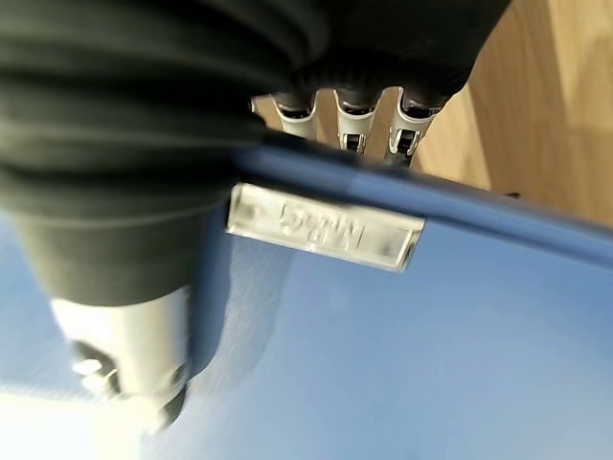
the spot at (90,358) depth	0.071 m
the spot at (305,396) distance from lens	0.116 m
the spot at (407,348) z-depth	0.102 m
camera-to-spot at (578,76) distance	0.529 m
measured depth of the spot at (266,379)	0.114 m
depth reading for the spot at (463,123)	0.370 m
